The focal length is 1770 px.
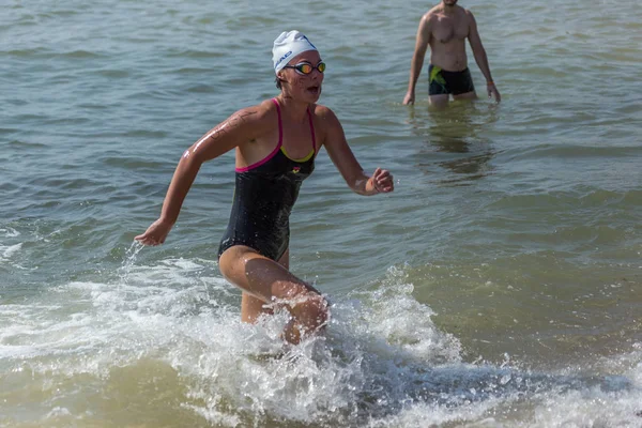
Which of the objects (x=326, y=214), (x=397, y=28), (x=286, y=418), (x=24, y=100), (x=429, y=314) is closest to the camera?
(x=286, y=418)

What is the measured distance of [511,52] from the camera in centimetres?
3180

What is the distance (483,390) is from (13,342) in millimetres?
3232

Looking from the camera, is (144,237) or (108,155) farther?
(108,155)

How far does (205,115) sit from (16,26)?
1289 cm

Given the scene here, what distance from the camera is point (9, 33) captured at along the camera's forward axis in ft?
114

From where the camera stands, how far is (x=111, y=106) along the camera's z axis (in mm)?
25040

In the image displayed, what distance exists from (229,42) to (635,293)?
76.8 ft

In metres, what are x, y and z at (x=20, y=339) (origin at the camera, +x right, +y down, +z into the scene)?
(-1.90, 0.80, 11.19)

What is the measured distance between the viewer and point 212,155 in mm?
9256

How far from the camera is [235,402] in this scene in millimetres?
9409

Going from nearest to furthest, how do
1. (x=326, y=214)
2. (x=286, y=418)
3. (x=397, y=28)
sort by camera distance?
(x=286, y=418), (x=326, y=214), (x=397, y=28)

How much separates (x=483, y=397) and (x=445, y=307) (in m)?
2.61

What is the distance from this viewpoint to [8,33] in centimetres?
3476

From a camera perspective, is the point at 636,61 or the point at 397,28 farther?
the point at 397,28

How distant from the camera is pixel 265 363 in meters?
9.72

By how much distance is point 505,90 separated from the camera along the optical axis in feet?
87.3

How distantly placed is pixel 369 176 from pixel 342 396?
4.08 ft

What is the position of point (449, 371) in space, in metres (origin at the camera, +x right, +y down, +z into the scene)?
(0.73, 0.89, 9.98)

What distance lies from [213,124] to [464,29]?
11.6 feet

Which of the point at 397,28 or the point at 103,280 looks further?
the point at 397,28

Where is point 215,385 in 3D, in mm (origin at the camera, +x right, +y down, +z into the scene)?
(-581, 947, 9738)

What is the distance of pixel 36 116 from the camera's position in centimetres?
2385
